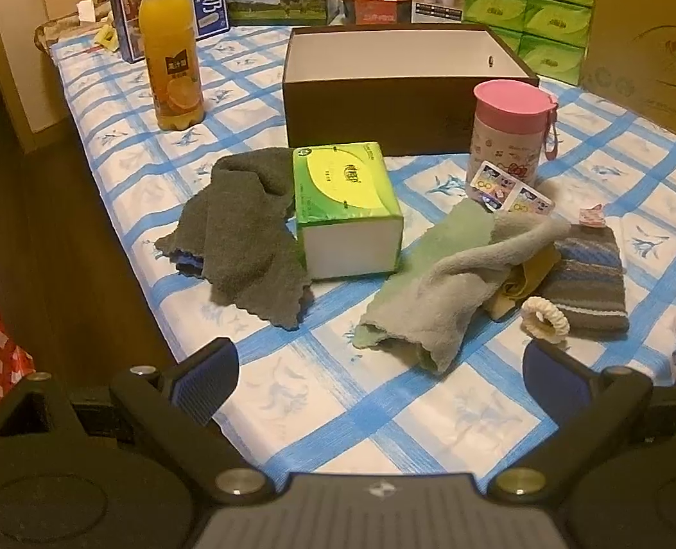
Quick one: depth of the point at (311, 303) in meters? A rough figure will do.
=> 0.47 meters
From this vantage point, how far off is the juice bottle at (171, 59) in meters? A rough figure will do.
=> 0.66 meters
Quick one: how much further out is the dark grey towel at (247, 232) than the bed at (330, 399) in meters? A rough figure will do.
=> 0.10 meters
Say how far the dark grey towel at (247, 232) is from the brown box at (395, 104). [meters] A rough figure will do.
=> 0.26 meters
